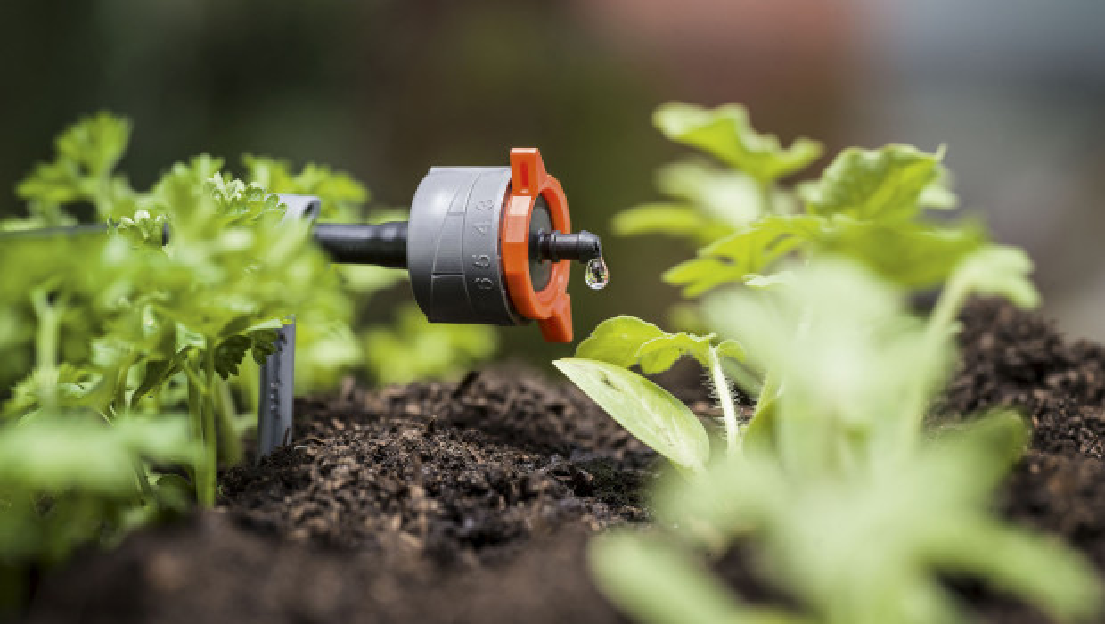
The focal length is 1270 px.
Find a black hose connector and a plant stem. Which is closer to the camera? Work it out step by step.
Black hose connector: pixel (364, 243), depth ≈ 22.6 cm
Plant stem: pixel (209, 428), depth ≈ 19.9 cm
Compare the depths: 19.9 < 22.6
Answer: plant stem
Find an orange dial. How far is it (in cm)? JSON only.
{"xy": [519, 246], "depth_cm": 21.2}
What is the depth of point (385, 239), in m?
0.23
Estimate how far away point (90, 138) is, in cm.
26.5
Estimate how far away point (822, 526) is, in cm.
14.8
